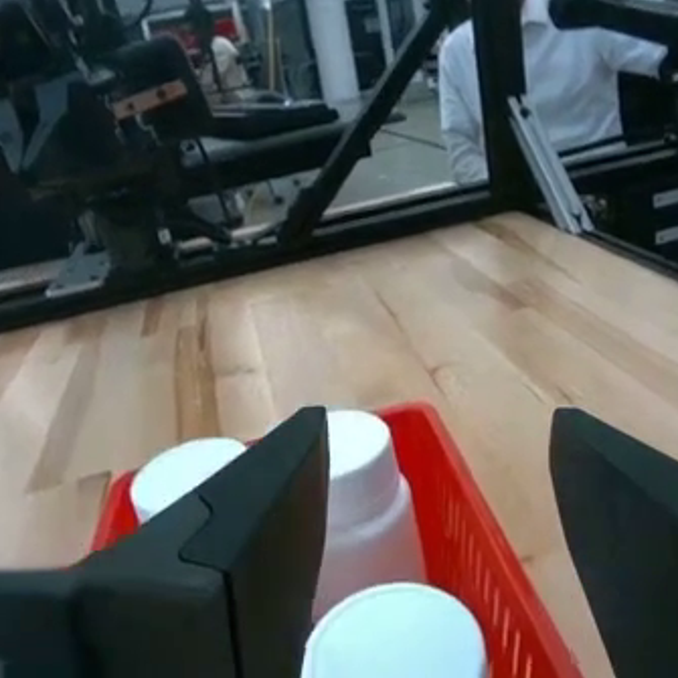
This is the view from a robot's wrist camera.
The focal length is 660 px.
Input: Picture the camera frozen in place: which way must the basket @ (460, 511) move to reach the horizontal centre of the image?
Output: left
Input: Relative position in the image: is the white cap @ (177, 470) right or left of the white bottle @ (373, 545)?
Output: left
